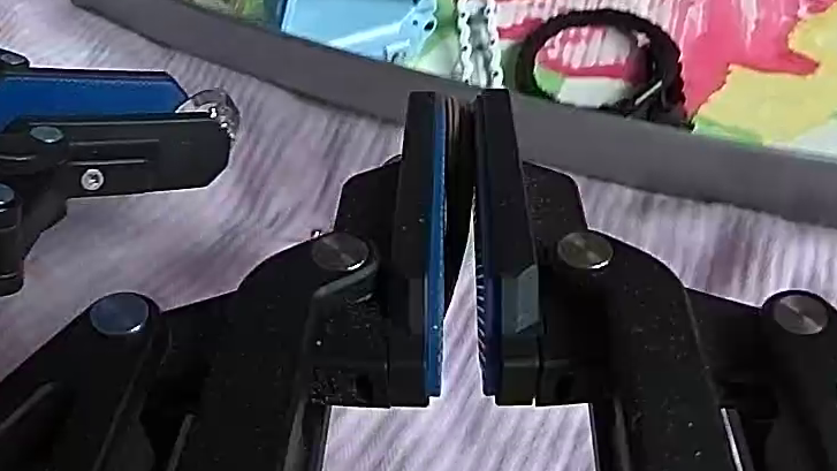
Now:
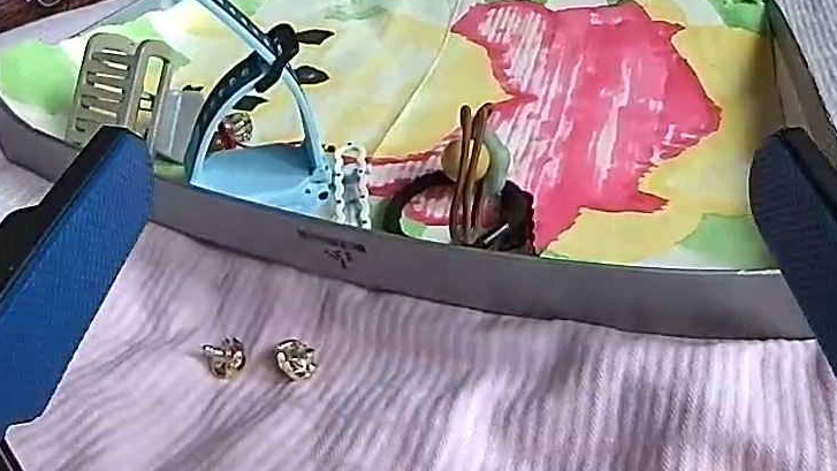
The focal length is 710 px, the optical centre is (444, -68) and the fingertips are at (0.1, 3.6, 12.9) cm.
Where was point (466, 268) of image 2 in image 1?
[618, 142]
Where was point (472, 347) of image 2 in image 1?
[625, 233]
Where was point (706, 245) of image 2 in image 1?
out of view
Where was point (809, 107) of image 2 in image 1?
out of view
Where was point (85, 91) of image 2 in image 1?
out of view
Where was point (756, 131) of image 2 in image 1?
out of view
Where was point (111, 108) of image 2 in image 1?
out of view
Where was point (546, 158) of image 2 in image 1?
[688, 1]
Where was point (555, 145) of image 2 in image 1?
out of view
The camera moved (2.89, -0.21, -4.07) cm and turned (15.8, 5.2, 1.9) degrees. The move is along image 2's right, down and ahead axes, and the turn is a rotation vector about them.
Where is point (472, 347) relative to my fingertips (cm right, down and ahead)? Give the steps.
In image 1: (625, 233)
Lens distortion: too large to triangulate
Depth by eye ≈ 19.5 cm
Right of the camera ≈ 0.9 cm
Down from the camera ≈ 13.0 cm
From the fingertips = (right, down, depth) − fingertips = (0.9, 13.0, 19.5) − (0.1, 3.6, 12.9) = (0.8, 9.4, 6.6) cm
Between the fingers? no
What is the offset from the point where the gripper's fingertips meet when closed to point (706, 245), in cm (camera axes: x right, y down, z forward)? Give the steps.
In image 1: out of view, so can't triangulate
Depth by eye ≈ 23.0 cm
Right of the camera ≈ 9.6 cm
Down from the camera ≈ 11.5 cm
From the fingertips = (right, down, depth) − fingertips = (9.6, 11.5, 23.0) − (0.1, 3.6, 12.9) = (9.5, 7.9, 10.1) cm
Between the fingers? no
